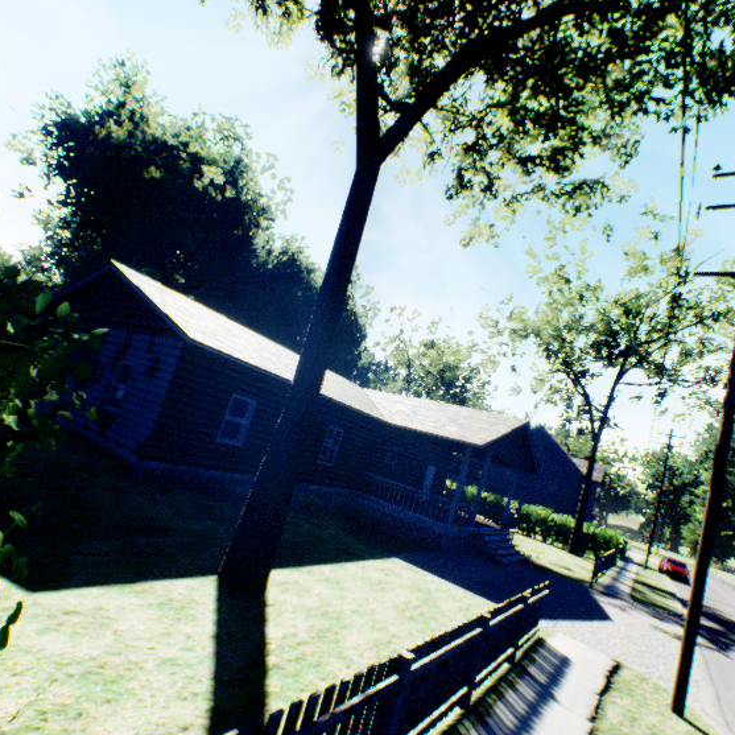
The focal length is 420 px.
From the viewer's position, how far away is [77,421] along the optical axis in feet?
46.0

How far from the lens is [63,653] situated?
455 cm

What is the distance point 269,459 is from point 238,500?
717cm

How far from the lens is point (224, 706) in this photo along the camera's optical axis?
442 cm

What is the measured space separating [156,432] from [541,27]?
15368 mm

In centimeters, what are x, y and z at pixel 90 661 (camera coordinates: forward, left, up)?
(454, 305, -325)

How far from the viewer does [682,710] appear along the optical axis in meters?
7.25

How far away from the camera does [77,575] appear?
6.35 m

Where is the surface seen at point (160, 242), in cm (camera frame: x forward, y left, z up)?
(4625, 2207, 1316)

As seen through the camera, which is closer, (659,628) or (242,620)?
(242,620)

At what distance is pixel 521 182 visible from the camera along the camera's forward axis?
673 inches

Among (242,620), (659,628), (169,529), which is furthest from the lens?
(659,628)

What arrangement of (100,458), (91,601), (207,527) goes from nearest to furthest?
(91,601)
(207,527)
(100,458)

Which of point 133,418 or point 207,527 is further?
point 133,418

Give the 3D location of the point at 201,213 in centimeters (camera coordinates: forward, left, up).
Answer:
(3802, 1454, 1335)

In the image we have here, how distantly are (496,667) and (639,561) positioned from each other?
45269mm

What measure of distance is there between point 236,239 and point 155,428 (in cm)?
3683

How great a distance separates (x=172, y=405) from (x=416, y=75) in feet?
34.0

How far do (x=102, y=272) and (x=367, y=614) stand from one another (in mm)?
14386

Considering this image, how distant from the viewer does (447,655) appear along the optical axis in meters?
4.87

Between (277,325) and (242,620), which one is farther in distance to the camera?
(277,325)

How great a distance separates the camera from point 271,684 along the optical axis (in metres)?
5.03

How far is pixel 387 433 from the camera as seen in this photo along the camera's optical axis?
20992 mm
